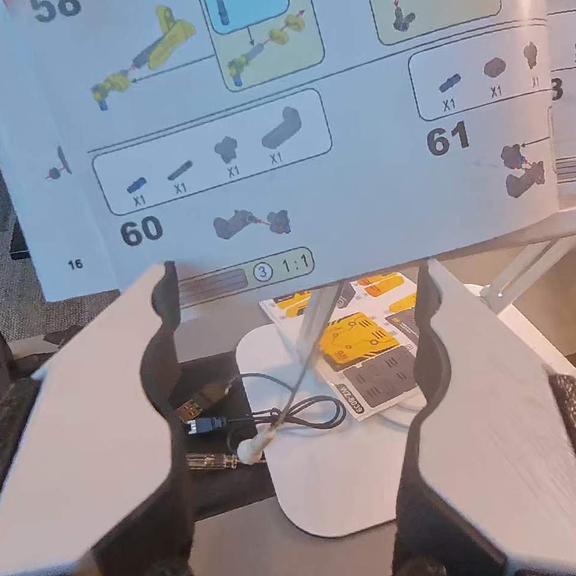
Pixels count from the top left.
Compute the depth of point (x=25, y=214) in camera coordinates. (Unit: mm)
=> 149 mm.
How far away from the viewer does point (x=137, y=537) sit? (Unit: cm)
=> 6.4 cm.
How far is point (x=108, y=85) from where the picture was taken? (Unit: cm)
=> 13.9 cm.
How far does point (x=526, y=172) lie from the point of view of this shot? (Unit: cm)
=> 14.7 cm.
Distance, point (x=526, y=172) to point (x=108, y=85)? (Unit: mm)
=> 124 mm.
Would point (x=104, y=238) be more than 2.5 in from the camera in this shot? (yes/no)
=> Yes.
